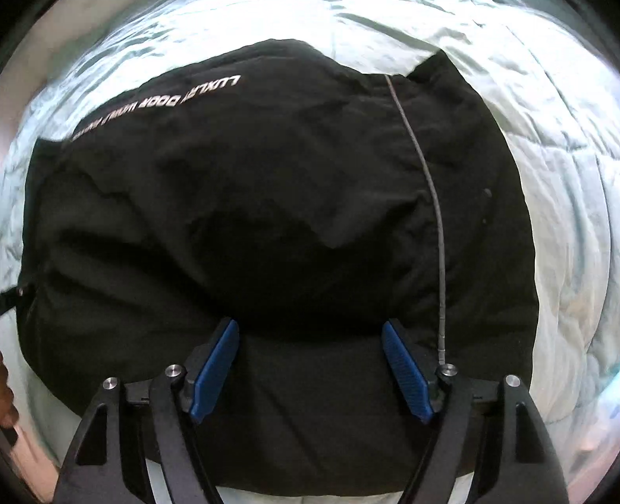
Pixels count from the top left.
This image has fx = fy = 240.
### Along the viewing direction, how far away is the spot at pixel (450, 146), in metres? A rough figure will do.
Close to 0.13 m.

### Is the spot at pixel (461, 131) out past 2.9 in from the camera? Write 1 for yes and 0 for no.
1

